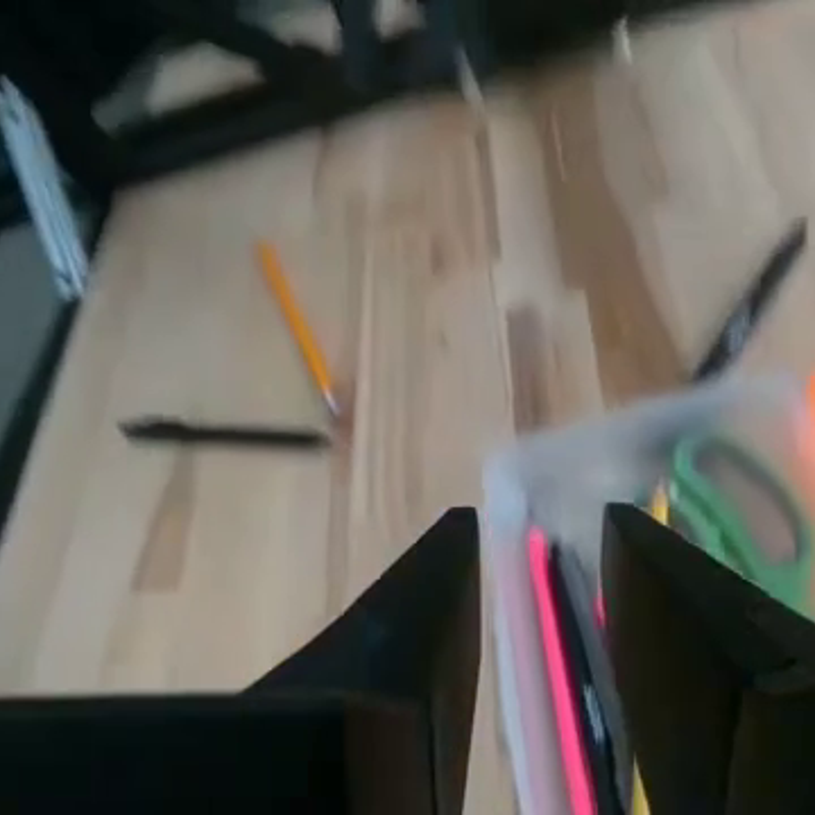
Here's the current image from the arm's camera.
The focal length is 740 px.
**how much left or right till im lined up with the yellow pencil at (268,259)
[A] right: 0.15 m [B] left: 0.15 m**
[B]

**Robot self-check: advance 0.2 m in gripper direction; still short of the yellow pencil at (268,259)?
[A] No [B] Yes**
[B]

